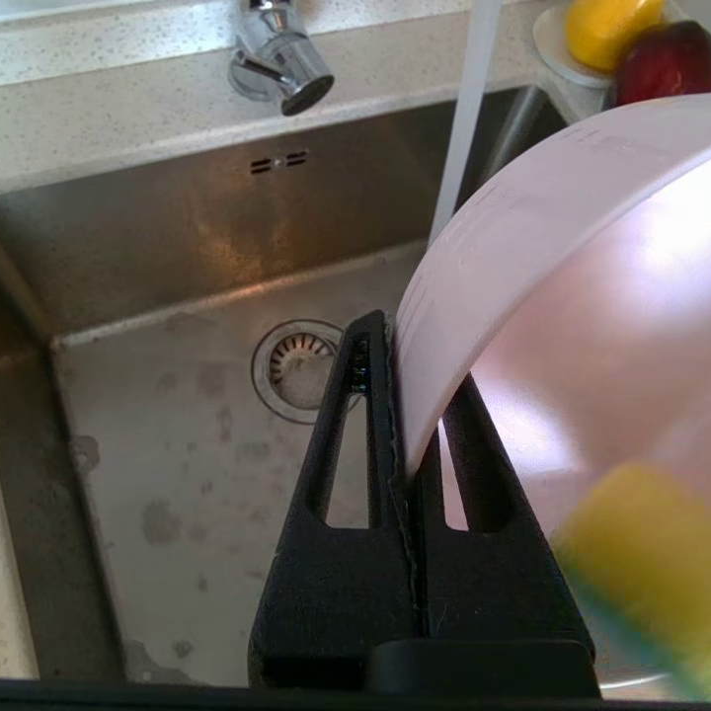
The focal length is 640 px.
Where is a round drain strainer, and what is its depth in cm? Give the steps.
Location: (296, 352)
Edges: (277, 413), (304, 320)
Size in pixels = √((304 − 277)² + (413 − 320)²) = 97 px
Actual size ≈ 9.7 cm
Distance from the camera = focal length × actual size / size in pixels = 640 × 9.7 / 97 = 64.0 cm
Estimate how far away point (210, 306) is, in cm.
62.1
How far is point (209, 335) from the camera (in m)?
0.61
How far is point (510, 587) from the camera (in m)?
0.08
